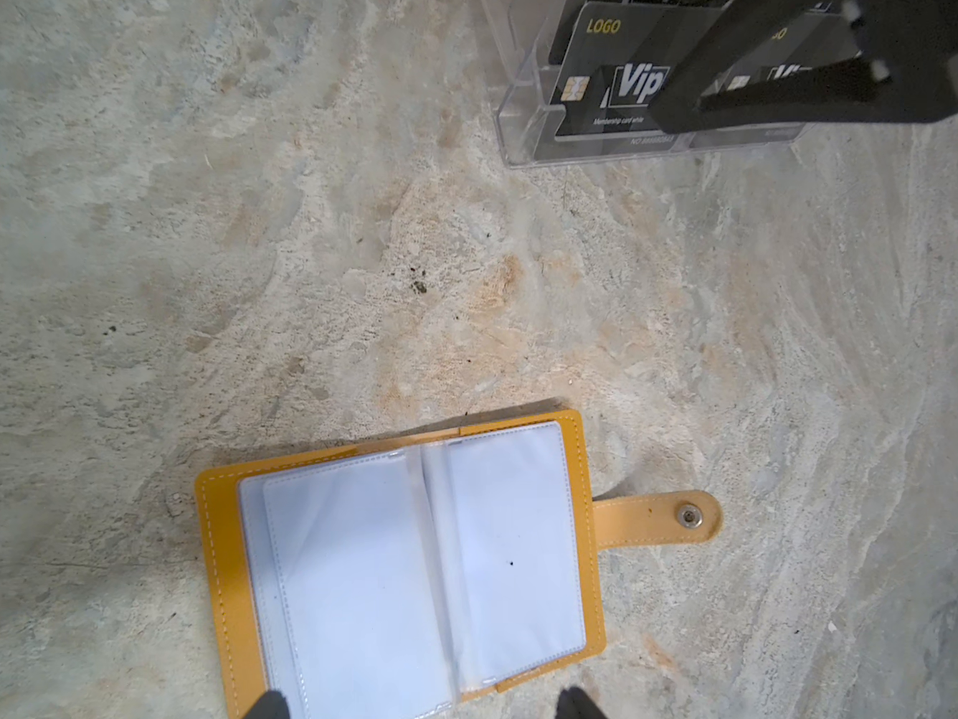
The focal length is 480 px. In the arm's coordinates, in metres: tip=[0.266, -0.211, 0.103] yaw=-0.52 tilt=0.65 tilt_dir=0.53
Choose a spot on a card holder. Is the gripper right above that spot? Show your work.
Card holder: at (404, 568)
Where the gripper would land: (344, 602)
Gap right in the image ~ 0.022 m
Gap up in the image ~ 0.009 m
Image right, in the arm's axes = (cos(yaw), sin(yaw)) = (cos(-0.52), sin(-0.52)) = (0.868, -0.497)
Image up, in the arm's axes = (-sin(yaw), cos(yaw)) = (0.497, 0.868)
Move = gap right * image right + gap up * image up = 0.022 * (0.868, -0.497) + 0.009 * (0.497, 0.868) = (0.024, -0.003) m
New position = tip + move = (0.266, -0.211) + (0.024, -0.003) = (0.290, -0.214) m
Length of the move = sqrt(0.024**2 + (-0.003)**2) = 0.024 m
Lined up (within 0.02 m)? 0.024 >= 0.02, so no
